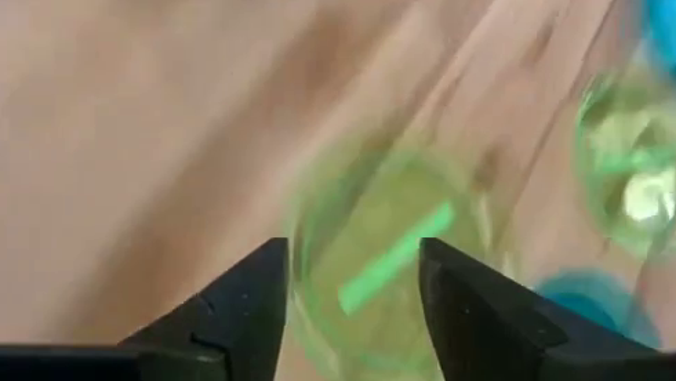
farther target (the surface at <672, 217>, the green plate at pixel <392, 267>): The surface at <672, 217>
farther from viewpoint the surface at <348, 345> vs the surface at <391, 21>: The surface at <391, 21>
front-most of the surface at <22, 29>, the surface at <469, 84>: The surface at <22, 29>
greater camera distance (the surface at <298, 124>, the surface at <251, 305>): The surface at <298, 124>
